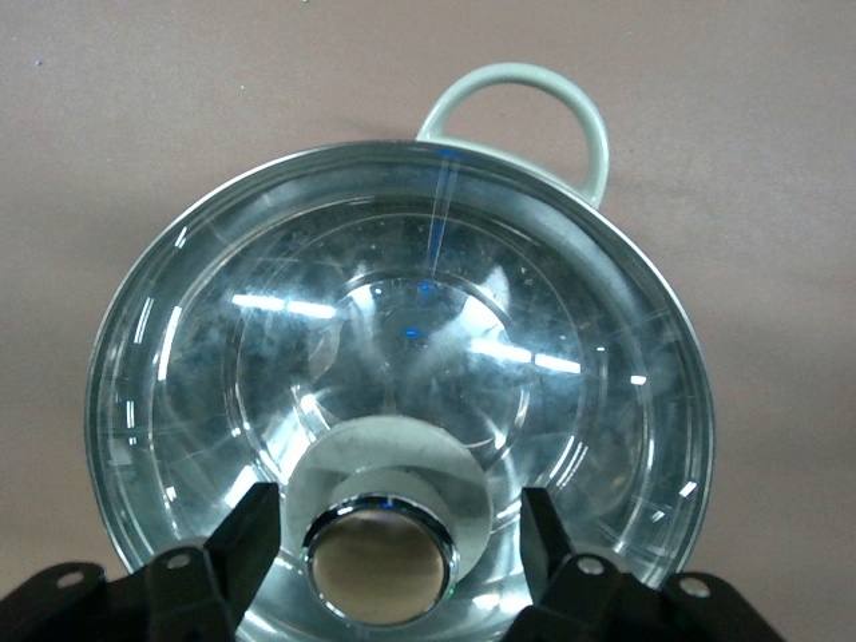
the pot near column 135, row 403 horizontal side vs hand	left
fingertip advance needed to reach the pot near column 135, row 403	4 cm
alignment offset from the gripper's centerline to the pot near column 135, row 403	left: 11 cm / up: 3 cm
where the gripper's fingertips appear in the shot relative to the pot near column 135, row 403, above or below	below
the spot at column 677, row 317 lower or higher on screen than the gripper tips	higher
